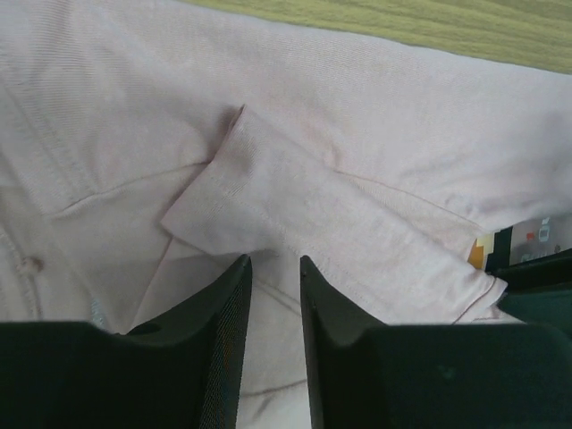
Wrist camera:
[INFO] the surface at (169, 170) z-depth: 14.2 cm
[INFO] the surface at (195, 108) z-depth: 14.3 cm
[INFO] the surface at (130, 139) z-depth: 13.4 cm
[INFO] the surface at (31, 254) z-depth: 12.6 cm
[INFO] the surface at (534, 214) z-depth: 25.6 cm
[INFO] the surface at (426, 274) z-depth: 21.2 cm
